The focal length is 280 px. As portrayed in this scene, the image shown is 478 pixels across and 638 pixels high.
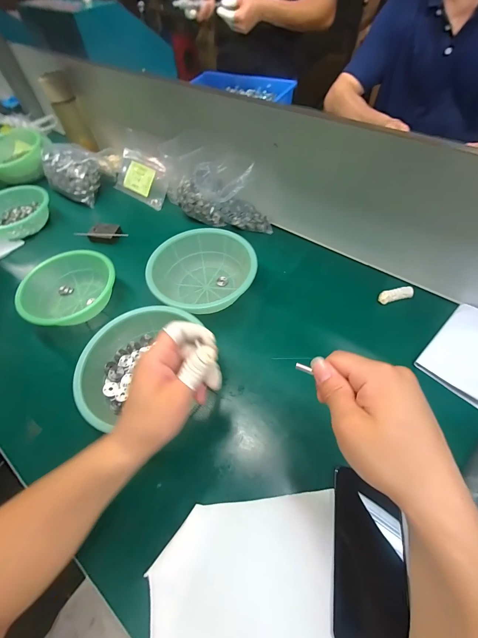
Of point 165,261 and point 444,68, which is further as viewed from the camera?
point 444,68

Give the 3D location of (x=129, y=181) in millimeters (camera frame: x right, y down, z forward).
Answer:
(-288, -360, 730)

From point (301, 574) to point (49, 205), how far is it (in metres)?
0.842

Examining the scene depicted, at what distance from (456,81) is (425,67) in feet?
0.310

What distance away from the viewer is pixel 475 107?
80.3cm

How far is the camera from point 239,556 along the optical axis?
0.996 ft

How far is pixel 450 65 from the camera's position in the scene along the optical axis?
2.547 ft

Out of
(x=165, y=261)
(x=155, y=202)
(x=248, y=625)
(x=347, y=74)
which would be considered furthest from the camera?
(x=347, y=74)

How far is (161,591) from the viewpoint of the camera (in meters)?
0.291

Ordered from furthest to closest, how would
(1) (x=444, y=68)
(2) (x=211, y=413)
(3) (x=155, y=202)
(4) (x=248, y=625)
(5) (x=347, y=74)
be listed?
(5) (x=347, y=74) > (1) (x=444, y=68) > (3) (x=155, y=202) > (2) (x=211, y=413) > (4) (x=248, y=625)

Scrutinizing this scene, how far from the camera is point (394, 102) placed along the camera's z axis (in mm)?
887

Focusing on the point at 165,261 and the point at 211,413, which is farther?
the point at 165,261

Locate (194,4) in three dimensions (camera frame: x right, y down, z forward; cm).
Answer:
(-13.0, -91.3, 81.1)

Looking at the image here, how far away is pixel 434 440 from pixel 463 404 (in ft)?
0.863

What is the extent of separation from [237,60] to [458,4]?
626 mm

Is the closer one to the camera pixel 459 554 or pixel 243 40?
pixel 459 554

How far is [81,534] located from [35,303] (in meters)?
0.396

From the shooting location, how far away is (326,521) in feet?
1.041

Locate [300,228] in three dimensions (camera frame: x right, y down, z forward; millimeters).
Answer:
(159, -232, 717)

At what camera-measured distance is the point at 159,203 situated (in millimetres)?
690

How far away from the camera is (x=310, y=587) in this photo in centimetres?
28.8

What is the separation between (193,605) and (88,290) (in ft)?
1.631

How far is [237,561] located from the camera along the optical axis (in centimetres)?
30.1
